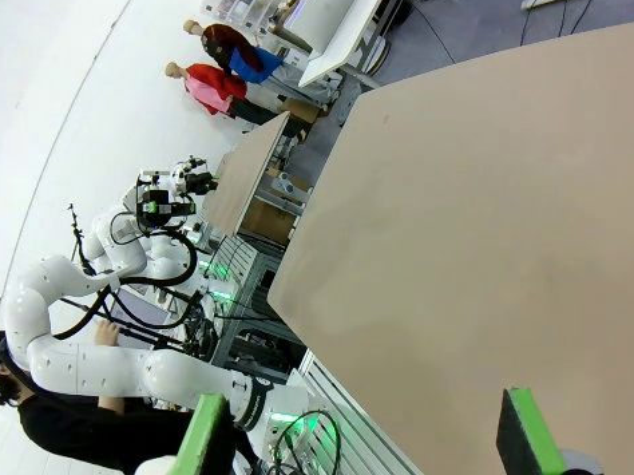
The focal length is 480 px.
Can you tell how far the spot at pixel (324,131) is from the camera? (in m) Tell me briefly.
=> It's roughly 5.12 meters from the lens.
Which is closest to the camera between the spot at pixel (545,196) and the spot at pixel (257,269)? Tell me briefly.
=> The nearer one is the spot at pixel (545,196).
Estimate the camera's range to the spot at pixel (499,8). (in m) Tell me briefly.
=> It's roughly 2.54 meters from the lens.
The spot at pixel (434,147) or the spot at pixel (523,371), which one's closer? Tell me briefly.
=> Going with the spot at pixel (523,371).
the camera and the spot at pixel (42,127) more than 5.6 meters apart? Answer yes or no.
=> no
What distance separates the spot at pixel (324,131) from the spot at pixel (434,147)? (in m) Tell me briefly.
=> Approximately 4.44 meters.
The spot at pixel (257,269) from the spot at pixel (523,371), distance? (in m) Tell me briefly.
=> My estimate is 1.77 meters.
